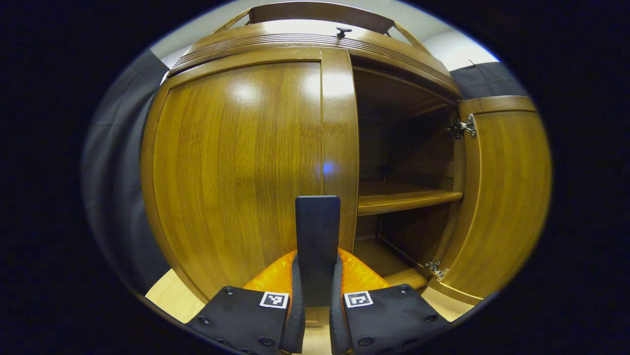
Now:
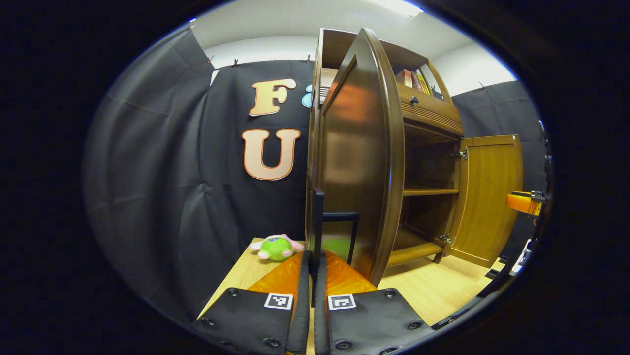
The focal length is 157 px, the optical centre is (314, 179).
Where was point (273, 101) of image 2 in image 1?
hidden
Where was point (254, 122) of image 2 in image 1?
hidden
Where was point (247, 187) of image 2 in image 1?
hidden
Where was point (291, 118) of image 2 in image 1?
hidden
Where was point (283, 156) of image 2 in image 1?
hidden
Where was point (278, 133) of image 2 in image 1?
hidden
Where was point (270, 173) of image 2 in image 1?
hidden
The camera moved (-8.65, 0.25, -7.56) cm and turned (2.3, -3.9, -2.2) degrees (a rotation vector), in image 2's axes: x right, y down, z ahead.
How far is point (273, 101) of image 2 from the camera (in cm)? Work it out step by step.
Match in image 1: hidden, so can't triangulate
Estimated depth: about 28.4 cm
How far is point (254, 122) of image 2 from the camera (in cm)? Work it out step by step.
Match in image 1: hidden, so can't triangulate
Estimated depth: about 28.2 cm
